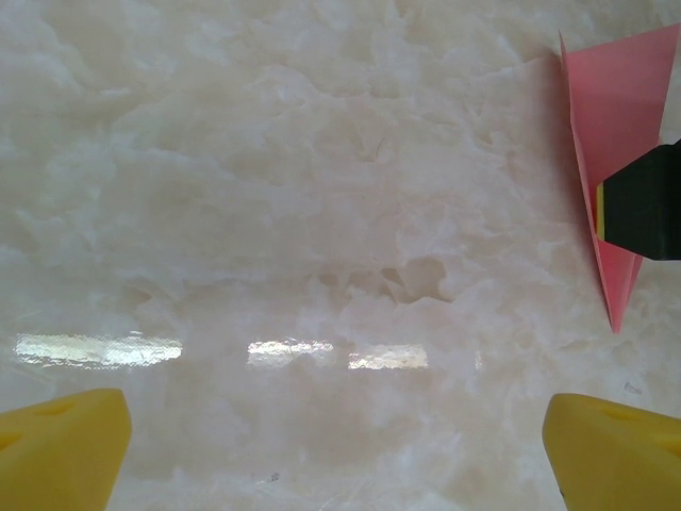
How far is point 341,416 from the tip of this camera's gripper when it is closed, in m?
0.131

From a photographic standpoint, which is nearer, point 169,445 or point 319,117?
point 169,445

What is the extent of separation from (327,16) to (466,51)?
0.097m

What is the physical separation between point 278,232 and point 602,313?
0.712ft

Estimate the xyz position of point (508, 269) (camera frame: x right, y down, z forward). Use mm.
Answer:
(108, 7, 258)

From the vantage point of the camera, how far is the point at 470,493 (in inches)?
8.90

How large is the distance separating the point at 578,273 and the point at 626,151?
8.3 centimetres

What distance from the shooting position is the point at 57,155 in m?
0.203

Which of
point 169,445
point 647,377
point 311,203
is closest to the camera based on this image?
point 169,445

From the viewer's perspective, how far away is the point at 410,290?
0.784 ft

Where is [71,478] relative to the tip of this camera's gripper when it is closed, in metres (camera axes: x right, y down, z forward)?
(-0.048, 0.005, -0.019)

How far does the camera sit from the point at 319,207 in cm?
23.4

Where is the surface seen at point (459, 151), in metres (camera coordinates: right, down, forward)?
(0.080, -0.068, 0.265)

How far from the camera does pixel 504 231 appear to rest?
263mm

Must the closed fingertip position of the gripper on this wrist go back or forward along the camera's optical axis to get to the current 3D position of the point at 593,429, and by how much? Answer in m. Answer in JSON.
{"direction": "back", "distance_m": 0.017}

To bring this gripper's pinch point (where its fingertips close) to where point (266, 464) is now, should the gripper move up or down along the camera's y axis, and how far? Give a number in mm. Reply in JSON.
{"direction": "down", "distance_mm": 66}

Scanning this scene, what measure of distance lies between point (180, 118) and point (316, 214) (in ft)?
0.291

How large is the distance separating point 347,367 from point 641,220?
16.5 cm

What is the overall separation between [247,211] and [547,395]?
8.13 inches

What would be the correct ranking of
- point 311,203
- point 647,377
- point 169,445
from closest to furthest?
point 169,445
point 311,203
point 647,377

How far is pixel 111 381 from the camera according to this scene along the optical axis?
0.629 ft

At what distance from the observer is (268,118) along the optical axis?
23.5 centimetres

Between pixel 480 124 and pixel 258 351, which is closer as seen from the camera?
pixel 258 351

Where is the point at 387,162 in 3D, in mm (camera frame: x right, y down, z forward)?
(32, -58, 250)

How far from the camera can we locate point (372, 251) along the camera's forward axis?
9.34 inches

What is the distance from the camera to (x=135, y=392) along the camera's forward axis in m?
0.194

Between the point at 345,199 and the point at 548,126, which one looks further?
the point at 548,126
